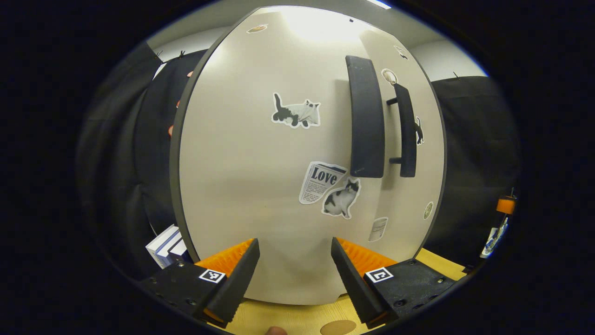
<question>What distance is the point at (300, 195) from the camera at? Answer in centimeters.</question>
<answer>16.3 centimeters</answer>
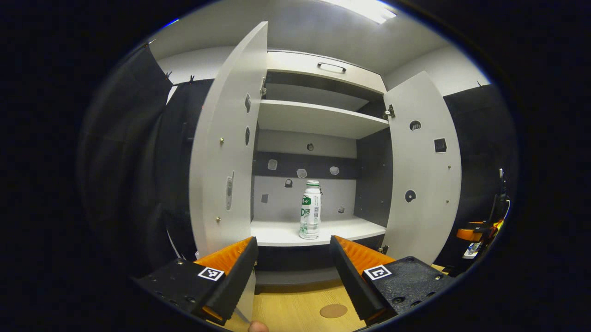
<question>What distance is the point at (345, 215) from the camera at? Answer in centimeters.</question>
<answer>69.0 centimeters</answer>
